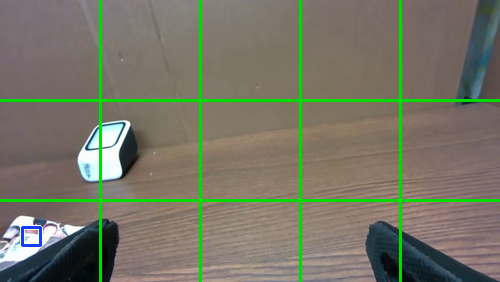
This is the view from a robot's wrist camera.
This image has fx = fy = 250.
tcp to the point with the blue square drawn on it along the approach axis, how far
17.9 cm.
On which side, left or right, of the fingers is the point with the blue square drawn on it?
Left.
